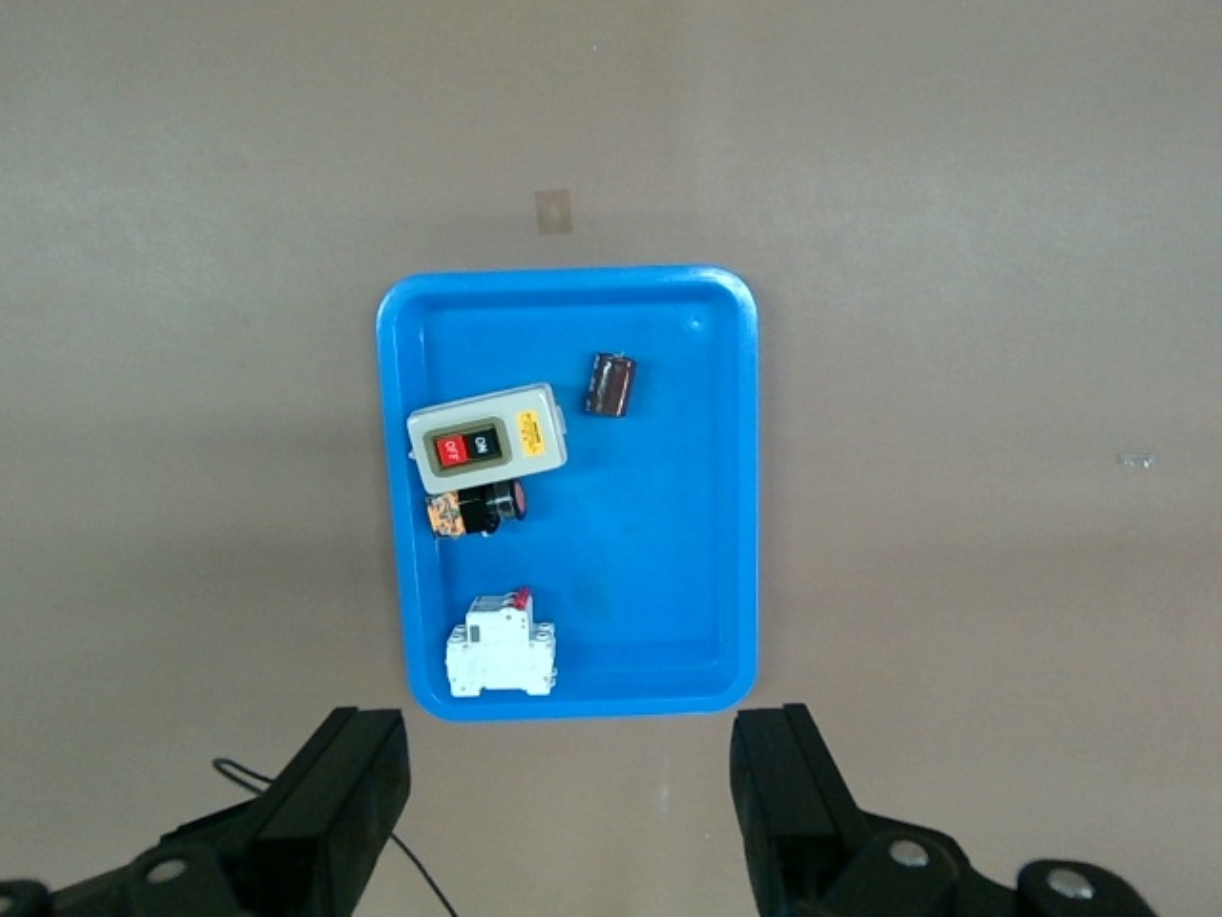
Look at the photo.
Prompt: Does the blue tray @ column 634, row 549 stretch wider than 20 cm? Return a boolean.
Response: true

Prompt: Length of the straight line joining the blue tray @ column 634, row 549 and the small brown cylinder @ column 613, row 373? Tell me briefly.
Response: About 13.9 cm, straight-line.

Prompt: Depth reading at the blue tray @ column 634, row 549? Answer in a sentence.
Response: It's about 57.2 cm away.

